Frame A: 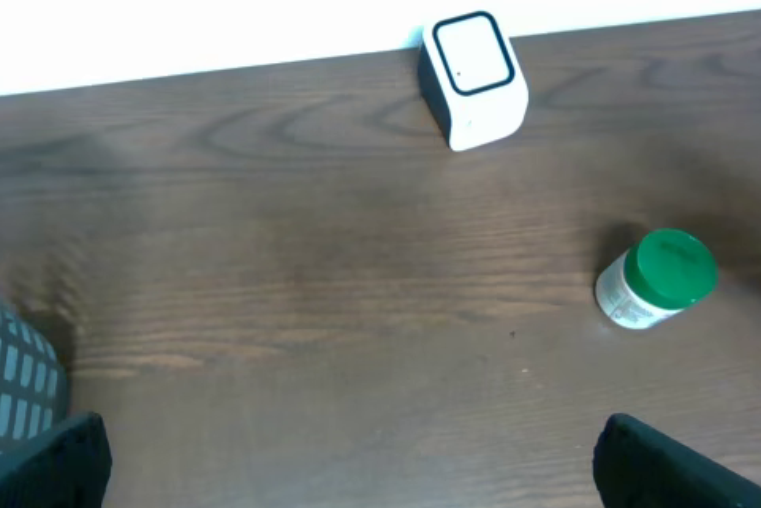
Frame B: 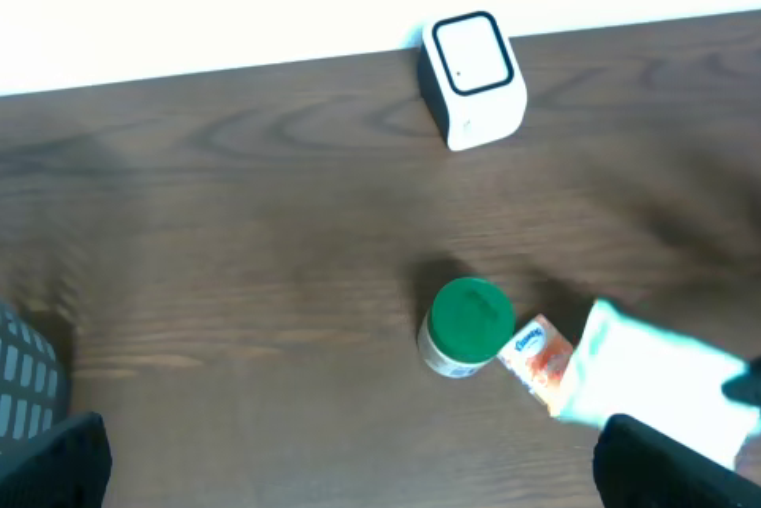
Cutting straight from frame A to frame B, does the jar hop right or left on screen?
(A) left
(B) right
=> A
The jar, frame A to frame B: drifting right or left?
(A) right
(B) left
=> B
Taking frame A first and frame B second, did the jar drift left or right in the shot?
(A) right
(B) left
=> B
